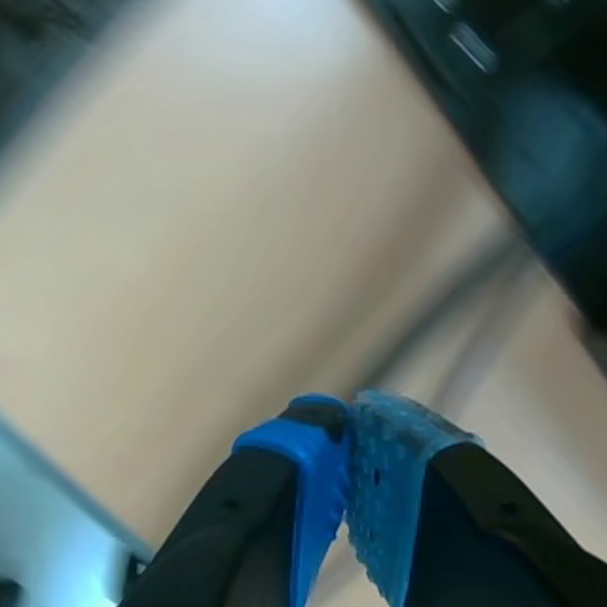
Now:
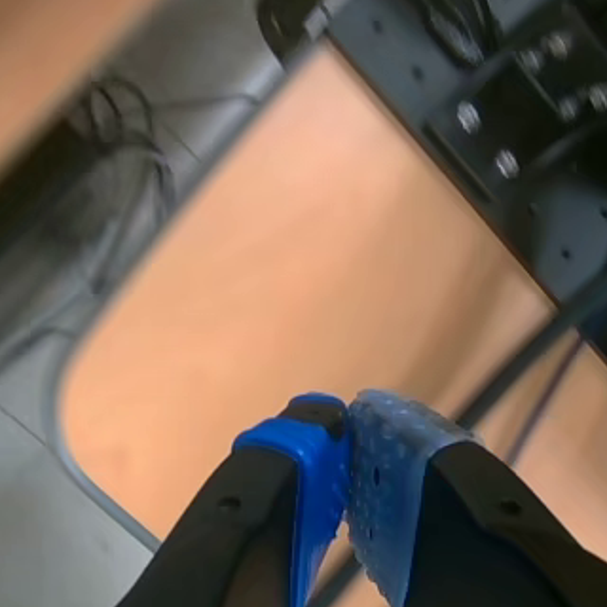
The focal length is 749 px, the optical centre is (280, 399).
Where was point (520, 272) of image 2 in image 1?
[478, 180]
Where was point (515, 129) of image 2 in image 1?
[483, 11]
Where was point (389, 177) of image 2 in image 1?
[338, 57]
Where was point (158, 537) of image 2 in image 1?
[56, 458]
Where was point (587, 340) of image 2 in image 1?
[544, 262]
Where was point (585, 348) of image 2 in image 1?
[541, 271]
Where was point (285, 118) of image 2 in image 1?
out of view
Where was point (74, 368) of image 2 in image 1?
out of view
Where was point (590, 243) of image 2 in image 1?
[557, 152]
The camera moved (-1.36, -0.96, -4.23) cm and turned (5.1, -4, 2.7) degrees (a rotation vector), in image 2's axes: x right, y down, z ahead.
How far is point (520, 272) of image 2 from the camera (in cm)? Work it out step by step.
Same point in image 1: (478, 180)
Lens distortion: small
Corrected for the turn = (478, 180) rotated by (-5.1, 4, -2.7) degrees = (521, 237)
Parallax in y = 237 − 272 = -35 px
Pixels from centre = 237 − 399 = -162 px
Depth = (focal length × move down − pixels from centre × move ahead) ÷ parallax = (749 × (-0.96) − (-162) × (-4.23)) ÷ (-35) = (-719.04 − 685.26) ÷ (-35) = -1404.3 ÷ (-35) = 40.1 cm
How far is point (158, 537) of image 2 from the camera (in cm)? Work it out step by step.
Same point in image 1: (56, 458)
Lens distortion: small
Corrected for the turn = (56, 458) rotated by (-5.1, 4, -2.7) degrees = (114, 533)
Parallax in x = 114 − 158 = -44 px
Pixels from centre = 114 − 280 = -166 px
Depth = (focal length × move right − pixels from centre × move ahead) ÷ parallax = (749 × (-1.36) − (-166) × (-4.23)) ÷ (-44) = (-1018.64 − 702.18) ÷ (-44) = -1720.82 ÷ (-44) = 39.1 cm
